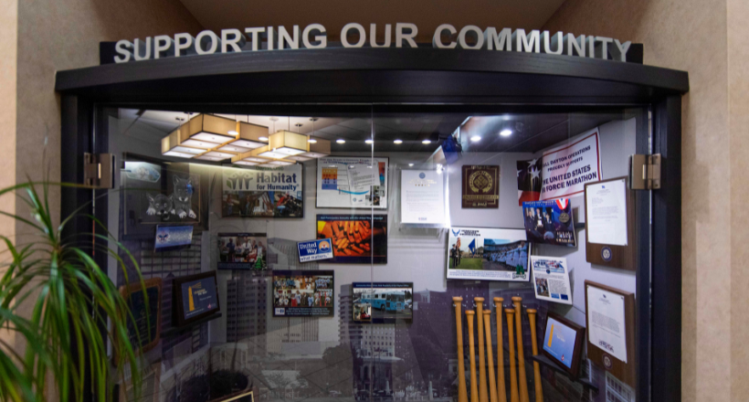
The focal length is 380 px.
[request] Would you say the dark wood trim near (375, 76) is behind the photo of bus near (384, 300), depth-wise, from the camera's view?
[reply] No.
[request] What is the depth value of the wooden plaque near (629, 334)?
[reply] Approx. 1.55 m.
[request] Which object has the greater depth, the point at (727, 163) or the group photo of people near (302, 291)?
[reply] The group photo of people near (302, 291).
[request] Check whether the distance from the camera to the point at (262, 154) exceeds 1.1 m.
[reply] Yes.
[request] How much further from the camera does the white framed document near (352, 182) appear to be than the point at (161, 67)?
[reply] Approx. 0.39 m.
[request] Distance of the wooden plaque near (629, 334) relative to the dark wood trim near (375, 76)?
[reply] Approx. 1.44 m.
